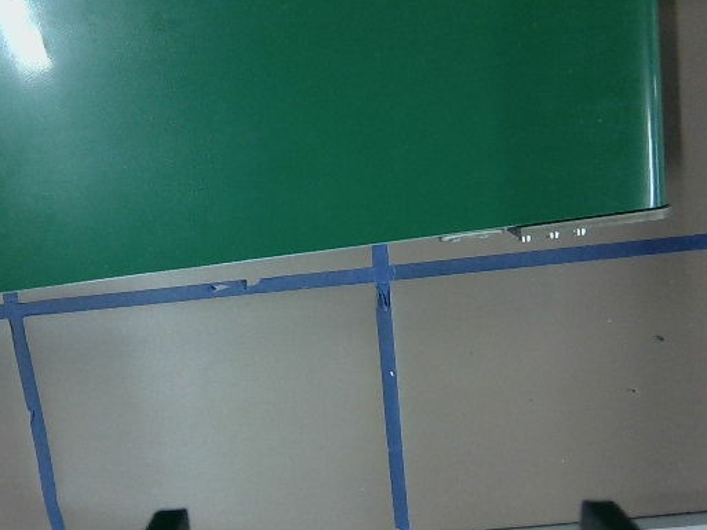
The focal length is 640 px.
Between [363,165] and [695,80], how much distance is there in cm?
21.5

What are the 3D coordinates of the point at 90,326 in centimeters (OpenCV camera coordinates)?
(-17.5, 4.1, 42.0)

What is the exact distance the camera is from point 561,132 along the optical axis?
327mm

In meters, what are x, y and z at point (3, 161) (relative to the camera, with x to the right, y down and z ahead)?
(-0.183, -0.054, 0.332)

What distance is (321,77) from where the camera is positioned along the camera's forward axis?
0.325 metres

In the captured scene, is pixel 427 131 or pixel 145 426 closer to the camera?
pixel 427 131

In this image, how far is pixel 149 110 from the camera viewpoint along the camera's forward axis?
0.328m

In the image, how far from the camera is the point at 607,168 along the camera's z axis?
32.9cm

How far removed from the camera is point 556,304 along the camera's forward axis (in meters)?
0.416

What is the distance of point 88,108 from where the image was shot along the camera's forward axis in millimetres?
327

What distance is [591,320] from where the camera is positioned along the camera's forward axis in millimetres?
418

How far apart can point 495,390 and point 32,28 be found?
0.343 metres

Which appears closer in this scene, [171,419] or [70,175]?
[70,175]

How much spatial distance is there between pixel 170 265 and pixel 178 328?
0.307ft

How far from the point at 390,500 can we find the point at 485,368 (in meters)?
0.115

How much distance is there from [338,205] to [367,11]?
0.096 meters

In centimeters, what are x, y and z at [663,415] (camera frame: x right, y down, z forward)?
(20.7, 10.0, 43.0)

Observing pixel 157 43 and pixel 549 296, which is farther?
pixel 549 296

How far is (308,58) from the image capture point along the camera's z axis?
323 millimetres

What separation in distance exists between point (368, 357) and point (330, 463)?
81mm

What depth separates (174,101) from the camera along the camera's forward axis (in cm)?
32.7
